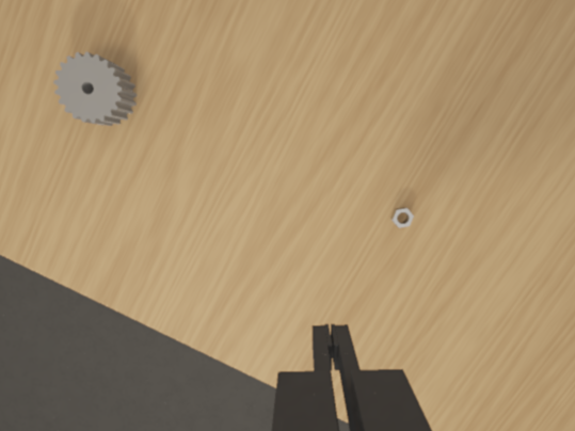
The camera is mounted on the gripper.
What is the Euclidean distance between the nut at (405, 221) and the surface at (64, 49)? Around 257 millimeters, point to point.
what is distance of the gear at (106, 94) to the camera Estimated at 199 millimeters.
Let me know the depth of the nut at (405, 221). Maybe 221 millimeters.
please estimate depth for the surface at (64, 49) Somewhere near 214 millimeters.
